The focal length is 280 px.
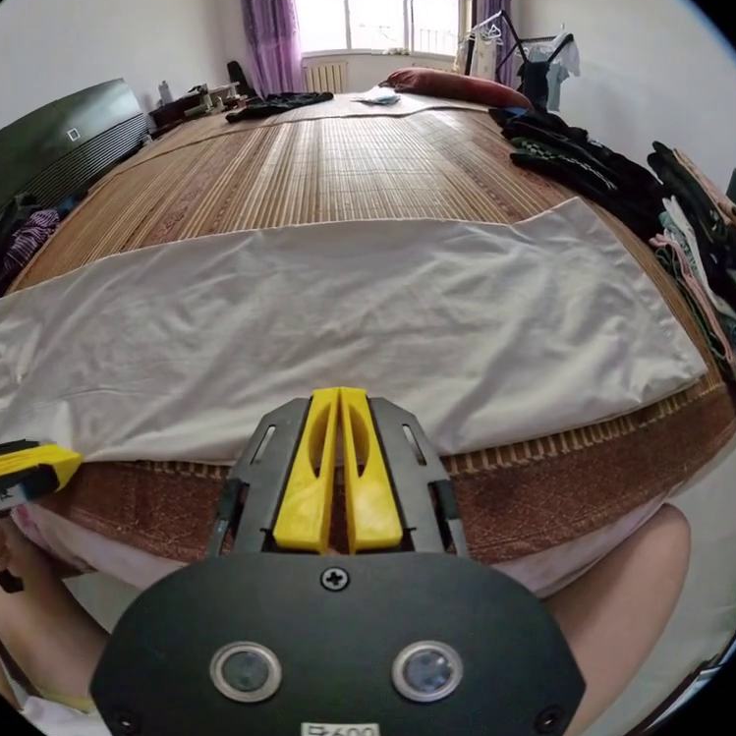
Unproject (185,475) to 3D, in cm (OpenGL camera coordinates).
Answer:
(-15.3, -9.4, -19.7)

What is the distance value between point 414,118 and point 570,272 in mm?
887

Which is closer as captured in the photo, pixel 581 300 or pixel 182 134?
pixel 581 300

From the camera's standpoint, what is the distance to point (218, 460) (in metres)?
0.204

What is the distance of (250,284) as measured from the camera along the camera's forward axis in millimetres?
298

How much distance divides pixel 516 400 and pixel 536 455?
0.049 metres

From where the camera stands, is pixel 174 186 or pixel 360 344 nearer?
pixel 360 344

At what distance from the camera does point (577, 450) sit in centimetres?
20.6

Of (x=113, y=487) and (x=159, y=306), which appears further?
(x=159, y=306)

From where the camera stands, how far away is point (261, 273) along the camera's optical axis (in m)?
0.306

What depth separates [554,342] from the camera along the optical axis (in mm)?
251

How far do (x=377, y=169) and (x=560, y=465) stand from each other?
1.977ft

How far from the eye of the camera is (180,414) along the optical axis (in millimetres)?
219

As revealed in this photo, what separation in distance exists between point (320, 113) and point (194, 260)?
1.070 meters

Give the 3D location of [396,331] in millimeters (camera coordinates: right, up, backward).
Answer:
(28, 34, -265)

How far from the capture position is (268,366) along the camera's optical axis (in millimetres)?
245

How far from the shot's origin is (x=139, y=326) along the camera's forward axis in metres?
0.266

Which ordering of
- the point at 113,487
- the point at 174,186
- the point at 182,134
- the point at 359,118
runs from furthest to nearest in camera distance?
1. the point at 182,134
2. the point at 359,118
3. the point at 174,186
4. the point at 113,487

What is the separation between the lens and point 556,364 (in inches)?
9.34

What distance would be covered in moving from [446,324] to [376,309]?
0.233 feet

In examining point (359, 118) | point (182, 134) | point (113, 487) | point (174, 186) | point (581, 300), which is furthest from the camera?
point (182, 134)

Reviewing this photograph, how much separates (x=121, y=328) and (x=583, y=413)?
0.514 meters

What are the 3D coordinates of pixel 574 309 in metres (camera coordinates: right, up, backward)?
(0.236, 0.064, -0.269)
